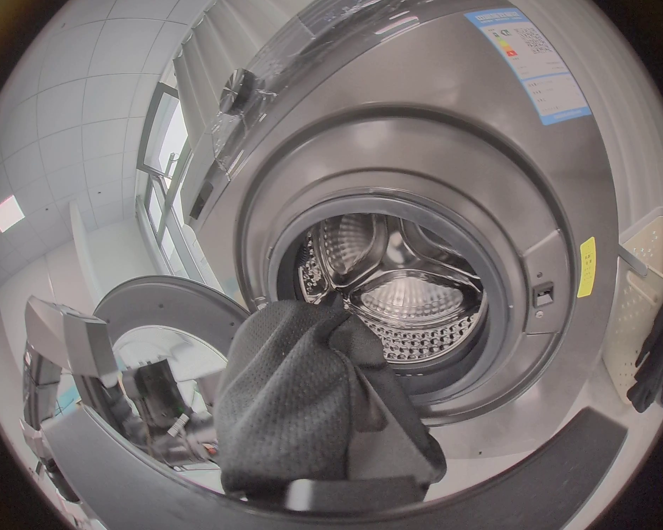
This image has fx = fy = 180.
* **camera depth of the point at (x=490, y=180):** 0.101 m.
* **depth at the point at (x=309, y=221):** 0.185 m.
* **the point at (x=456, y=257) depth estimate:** 0.381 m.
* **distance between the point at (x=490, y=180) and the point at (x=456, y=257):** 0.334 m.
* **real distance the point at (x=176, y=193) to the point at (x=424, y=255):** 2.677 m.
